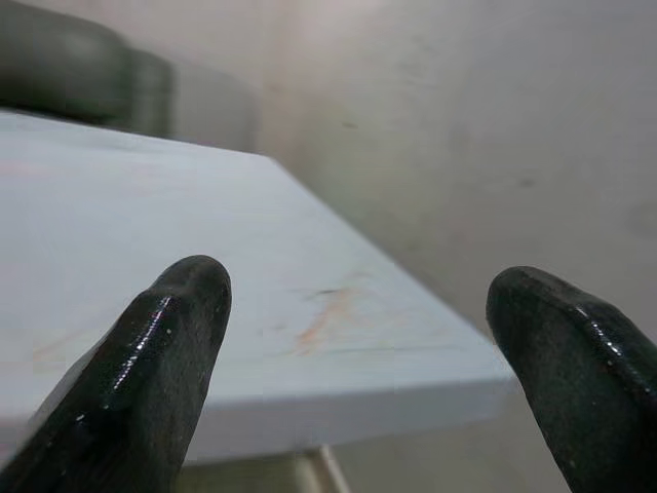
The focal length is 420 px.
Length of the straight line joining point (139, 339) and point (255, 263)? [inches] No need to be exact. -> Straight line: 14 inches.
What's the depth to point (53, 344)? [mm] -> That's 231 millimetres.
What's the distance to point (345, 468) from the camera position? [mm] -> 915 millimetres, roughly.
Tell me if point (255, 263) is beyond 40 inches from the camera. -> no
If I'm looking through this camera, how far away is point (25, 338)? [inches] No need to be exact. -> Roughly 9 inches from the viewpoint.
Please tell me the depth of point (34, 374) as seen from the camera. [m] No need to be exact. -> Depth: 0.21 metres.
